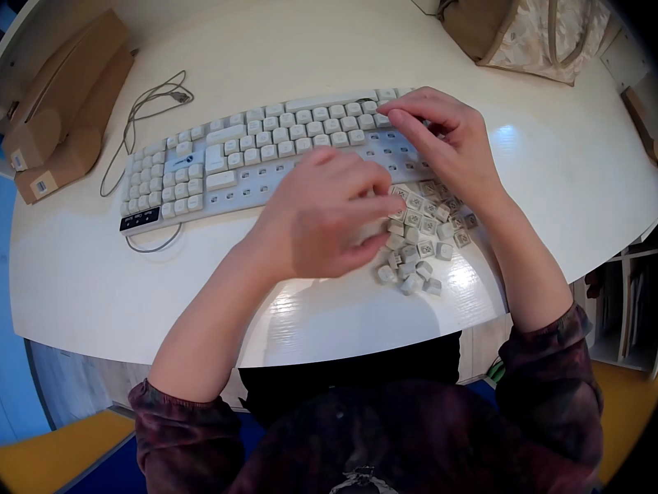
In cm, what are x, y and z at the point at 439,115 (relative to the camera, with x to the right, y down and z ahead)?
(8.9, -10.1, 16.5)

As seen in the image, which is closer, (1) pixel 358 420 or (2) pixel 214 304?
(2) pixel 214 304

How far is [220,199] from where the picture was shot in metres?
0.249

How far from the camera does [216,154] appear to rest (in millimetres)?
248

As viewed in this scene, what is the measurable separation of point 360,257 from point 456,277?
0.119m

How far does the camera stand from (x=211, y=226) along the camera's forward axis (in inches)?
10.33

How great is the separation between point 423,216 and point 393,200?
0.073 meters

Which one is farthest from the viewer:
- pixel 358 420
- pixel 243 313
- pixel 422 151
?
pixel 358 420

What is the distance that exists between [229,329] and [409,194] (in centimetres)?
22.1

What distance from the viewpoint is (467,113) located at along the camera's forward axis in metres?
0.154

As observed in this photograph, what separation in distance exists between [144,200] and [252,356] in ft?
0.741

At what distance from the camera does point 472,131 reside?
0.516ft

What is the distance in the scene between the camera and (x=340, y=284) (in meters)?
0.252

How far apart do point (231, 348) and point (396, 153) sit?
10.08 inches

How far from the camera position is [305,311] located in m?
0.250

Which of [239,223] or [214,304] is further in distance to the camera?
[239,223]

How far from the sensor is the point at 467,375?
899 mm

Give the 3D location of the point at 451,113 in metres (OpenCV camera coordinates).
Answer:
(0.097, -0.101, 0.160)

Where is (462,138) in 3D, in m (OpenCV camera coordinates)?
(0.104, -0.082, 0.161)

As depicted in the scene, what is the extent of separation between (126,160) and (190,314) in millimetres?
268

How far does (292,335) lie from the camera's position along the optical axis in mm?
248

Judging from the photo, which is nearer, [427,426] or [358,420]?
[427,426]

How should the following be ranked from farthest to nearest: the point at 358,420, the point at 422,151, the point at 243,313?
the point at 358,420, the point at 243,313, the point at 422,151
